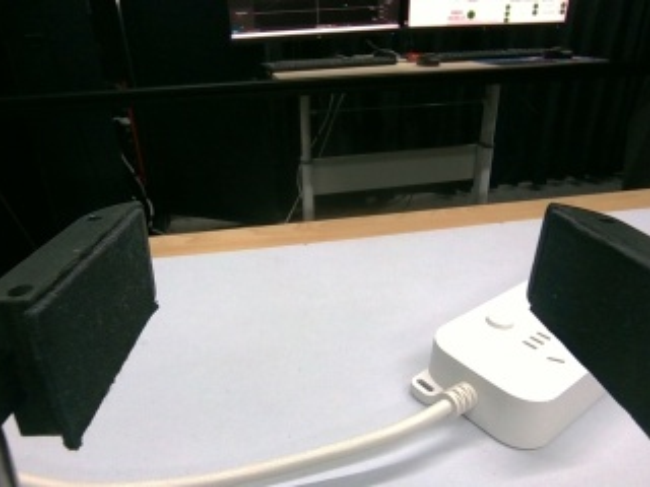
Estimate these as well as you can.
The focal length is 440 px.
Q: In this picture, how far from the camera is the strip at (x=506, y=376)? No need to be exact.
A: Around 21 cm.
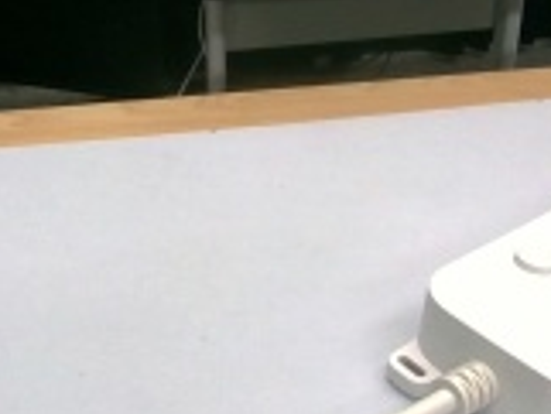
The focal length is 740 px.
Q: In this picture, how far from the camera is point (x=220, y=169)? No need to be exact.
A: Around 38 cm.
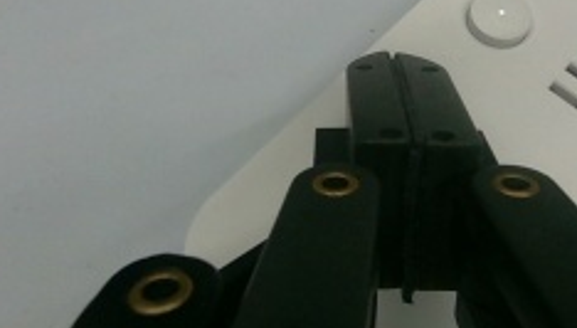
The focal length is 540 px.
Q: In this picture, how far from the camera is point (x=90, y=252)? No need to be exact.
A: Around 14 cm.
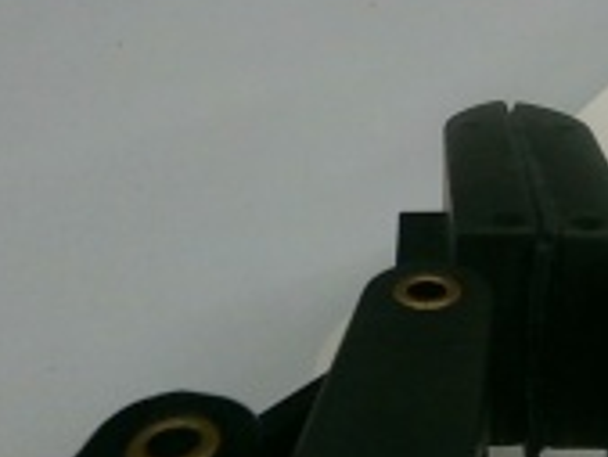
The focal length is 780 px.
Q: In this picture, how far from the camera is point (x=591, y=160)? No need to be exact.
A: Around 9 cm.
